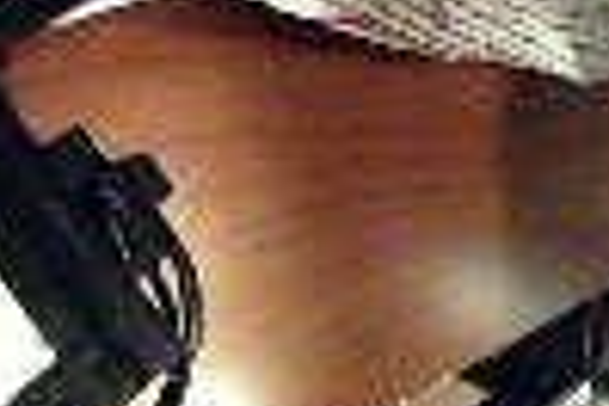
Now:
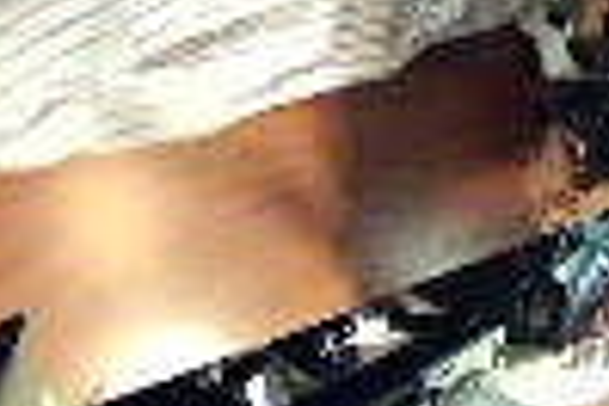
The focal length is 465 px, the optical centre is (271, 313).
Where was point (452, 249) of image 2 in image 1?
[539, 297]
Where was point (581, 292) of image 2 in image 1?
out of view
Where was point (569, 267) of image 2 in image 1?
out of view
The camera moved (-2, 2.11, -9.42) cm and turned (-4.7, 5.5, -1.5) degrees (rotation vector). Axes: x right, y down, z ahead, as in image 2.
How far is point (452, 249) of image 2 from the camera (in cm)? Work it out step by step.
In image 1: (539, 297)
Lens distortion: too large to triangulate
Estimated depth: about 27.2 cm
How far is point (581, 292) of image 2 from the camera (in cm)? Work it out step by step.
In image 1: out of view, so can't triangulate
Estimated depth: about 77.0 cm
